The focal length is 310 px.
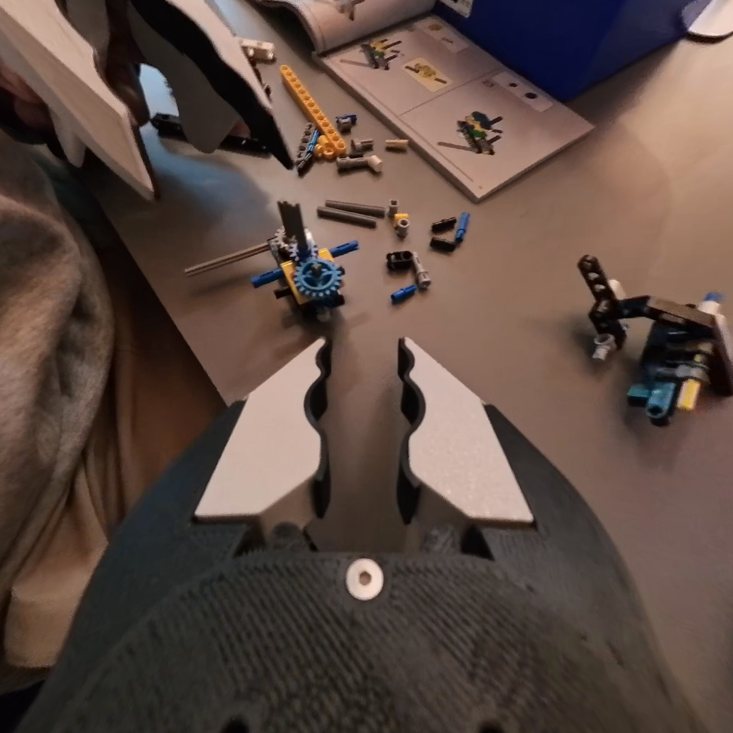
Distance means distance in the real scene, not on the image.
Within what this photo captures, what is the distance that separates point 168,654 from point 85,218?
263mm

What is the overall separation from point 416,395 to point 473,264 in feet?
0.42

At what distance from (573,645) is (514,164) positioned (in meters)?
0.27

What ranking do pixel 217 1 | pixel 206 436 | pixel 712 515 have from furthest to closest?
pixel 217 1
pixel 712 515
pixel 206 436

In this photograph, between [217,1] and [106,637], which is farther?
[217,1]

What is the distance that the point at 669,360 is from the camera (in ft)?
0.50

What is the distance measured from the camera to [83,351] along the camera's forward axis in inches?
6.65

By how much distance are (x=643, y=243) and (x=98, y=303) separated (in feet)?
1.12

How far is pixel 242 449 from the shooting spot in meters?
0.08

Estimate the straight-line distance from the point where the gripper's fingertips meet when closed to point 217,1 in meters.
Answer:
0.38

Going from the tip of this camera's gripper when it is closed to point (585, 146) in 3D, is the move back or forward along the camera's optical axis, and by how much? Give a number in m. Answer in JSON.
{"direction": "forward", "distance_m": 0.082}

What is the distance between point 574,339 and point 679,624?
0.13 m

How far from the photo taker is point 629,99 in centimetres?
25.7

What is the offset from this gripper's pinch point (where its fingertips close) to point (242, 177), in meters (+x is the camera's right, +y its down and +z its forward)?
(-0.085, -0.115, 0.057)

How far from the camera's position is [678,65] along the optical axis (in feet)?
0.91

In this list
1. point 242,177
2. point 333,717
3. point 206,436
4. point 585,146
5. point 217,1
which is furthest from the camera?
point 217,1

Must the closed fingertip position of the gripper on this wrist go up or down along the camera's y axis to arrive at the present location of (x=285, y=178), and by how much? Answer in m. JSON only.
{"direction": "up", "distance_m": 0.115}

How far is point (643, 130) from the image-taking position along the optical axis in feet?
0.80

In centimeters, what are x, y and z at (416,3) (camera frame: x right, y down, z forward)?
(4.4, -31.6, 26.7)

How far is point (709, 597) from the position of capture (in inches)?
5.23

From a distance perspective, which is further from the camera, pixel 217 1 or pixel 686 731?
pixel 217 1

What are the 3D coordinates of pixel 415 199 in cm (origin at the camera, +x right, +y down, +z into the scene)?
(3.3, -11.4, 20.9)

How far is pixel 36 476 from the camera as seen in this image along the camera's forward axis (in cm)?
14.1

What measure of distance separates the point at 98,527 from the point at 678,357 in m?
0.30

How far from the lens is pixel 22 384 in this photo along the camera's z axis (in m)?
0.13

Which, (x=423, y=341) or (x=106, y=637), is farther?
(x=423, y=341)

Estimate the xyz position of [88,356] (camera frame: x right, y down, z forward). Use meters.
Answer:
(-0.153, -0.006, 0.170)
